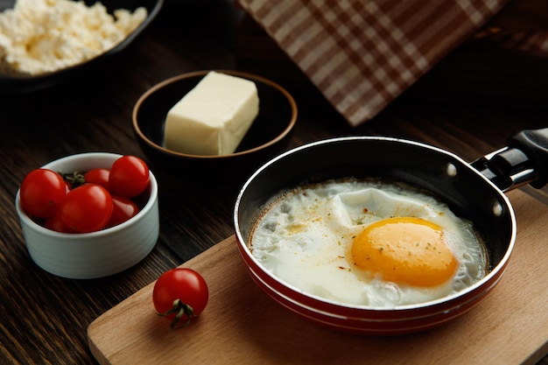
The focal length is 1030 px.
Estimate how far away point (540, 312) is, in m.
0.48
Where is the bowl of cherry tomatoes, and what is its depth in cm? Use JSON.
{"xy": [88, 214], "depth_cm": 48.8}
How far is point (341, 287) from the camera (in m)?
0.47
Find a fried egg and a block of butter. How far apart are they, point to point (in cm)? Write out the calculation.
Fried egg: pixel (367, 244), depth ≈ 48.6 cm
Block of butter: pixel (212, 115), depth ≈ 57.8 cm
Offset across the image ≈ 10.3 cm
Depth offset = 57.8 - 48.6 = 9.2 cm
Distance = sqrt(offset across the image^2 + depth offset^2) = sqrt(10.3^2 + 9.2^2) = 13.8 cm
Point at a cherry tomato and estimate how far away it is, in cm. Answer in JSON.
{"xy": [180, 295], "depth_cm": 47.0}
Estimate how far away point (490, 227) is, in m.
0.51
